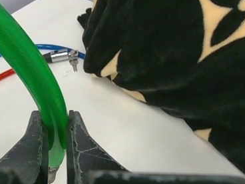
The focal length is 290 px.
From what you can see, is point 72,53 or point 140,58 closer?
point 140,58

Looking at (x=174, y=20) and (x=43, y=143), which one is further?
(x=174, y=20)

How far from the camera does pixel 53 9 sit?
2.650 feet

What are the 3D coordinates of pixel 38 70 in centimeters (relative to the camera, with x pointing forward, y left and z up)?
(9.9, 3.0, 0.7)

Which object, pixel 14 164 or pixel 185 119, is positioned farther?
pixel 185 119

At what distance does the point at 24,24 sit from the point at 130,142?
0.470m

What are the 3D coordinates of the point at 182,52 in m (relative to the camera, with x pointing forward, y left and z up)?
(0.432, -0.082, 0.056)

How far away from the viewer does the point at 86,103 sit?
22.23 inches

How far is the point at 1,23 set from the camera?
3.32 inches

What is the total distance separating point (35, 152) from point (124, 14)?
425 mm

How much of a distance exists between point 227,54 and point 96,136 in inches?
9.69

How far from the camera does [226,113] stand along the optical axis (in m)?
0.428

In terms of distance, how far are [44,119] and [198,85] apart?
34.6 centimetres

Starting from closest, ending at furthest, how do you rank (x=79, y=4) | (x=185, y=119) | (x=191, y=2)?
(x=191, y=2), (x=185, y=119), (x=79, y=4)

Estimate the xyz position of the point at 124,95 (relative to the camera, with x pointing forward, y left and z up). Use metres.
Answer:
(0.576, 0.000, -0.006)

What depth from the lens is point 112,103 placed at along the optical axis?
56.3 cm

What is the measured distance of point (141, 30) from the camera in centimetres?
46.5

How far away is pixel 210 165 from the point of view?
0.475m

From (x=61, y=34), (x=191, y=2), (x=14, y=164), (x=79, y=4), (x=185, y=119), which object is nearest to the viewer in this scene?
(x=14, y=164)

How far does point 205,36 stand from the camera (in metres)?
0.410

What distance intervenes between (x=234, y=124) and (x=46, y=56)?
402mm

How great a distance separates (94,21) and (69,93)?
0.151 meters

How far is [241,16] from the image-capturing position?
38.5 centimetres
